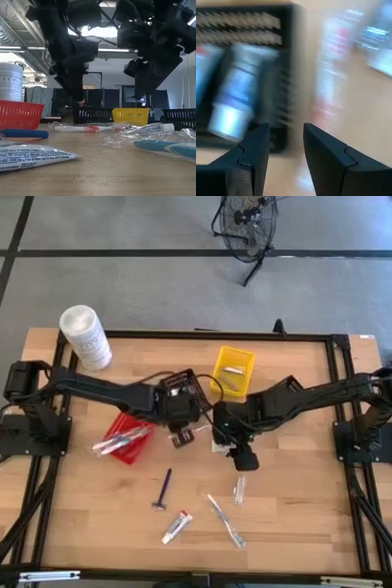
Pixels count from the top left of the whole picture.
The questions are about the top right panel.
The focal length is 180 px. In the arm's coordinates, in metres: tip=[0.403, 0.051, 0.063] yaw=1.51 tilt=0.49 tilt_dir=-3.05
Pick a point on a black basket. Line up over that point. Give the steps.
Black basket: pixel (202, 26)
Going straight down, the gripper lands at: (285, 128)
Gap right in the picture ≈ -0.074 m
Gap up in the picture ≈ 0.092 m
Picture right, in the arm's axes = (cos(yaw), sin(yaw)) = (cos(1.51), sin(1.51)) = (0.061, 0.998)
Picture up, in the arm's axes = (-sin(yaw), cos(yaw)) = (-0.998, 0.061)
Move = gap right × picture right + gap up × picture up = -0.074 × (0.061, 0.998) + 0.092 × (-0.998, 0.061) = (-0.096, -0.068) m
Goal = tip + move = (0.403, 0.051) + (-0.096, -0.068) = (0.307, -0.017) m
Length of the move = √((-0.096)² + (-0.068)²) = 0.118 m
Already lined up (within 0.02 m)? 0.118 ≥ 0.02, so no
